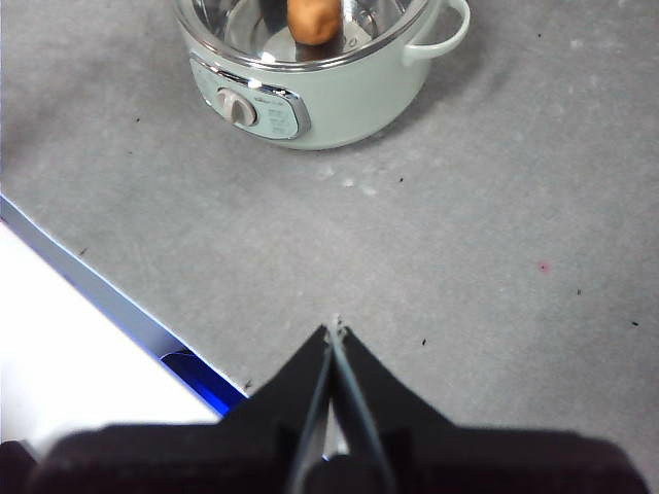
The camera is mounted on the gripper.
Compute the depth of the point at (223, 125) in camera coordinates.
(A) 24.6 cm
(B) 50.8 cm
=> (B)
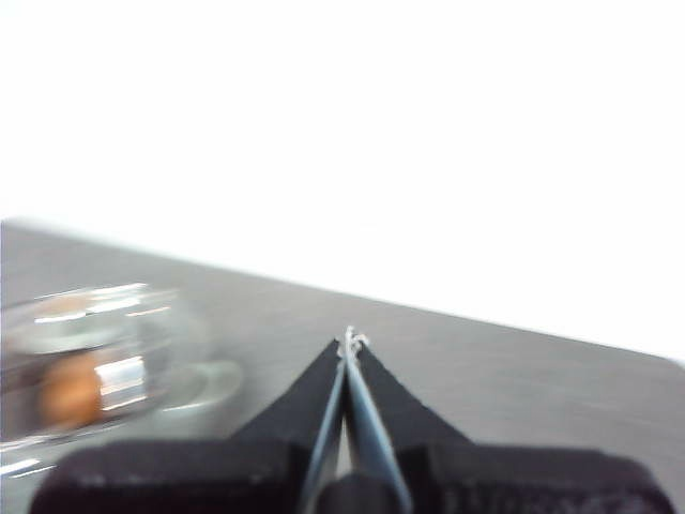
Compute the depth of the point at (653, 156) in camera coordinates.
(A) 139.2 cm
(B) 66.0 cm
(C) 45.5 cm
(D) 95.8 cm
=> (B)
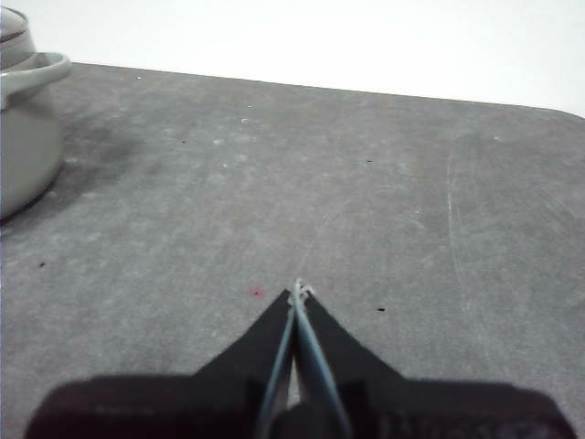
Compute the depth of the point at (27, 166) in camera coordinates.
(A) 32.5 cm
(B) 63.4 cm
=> (A)
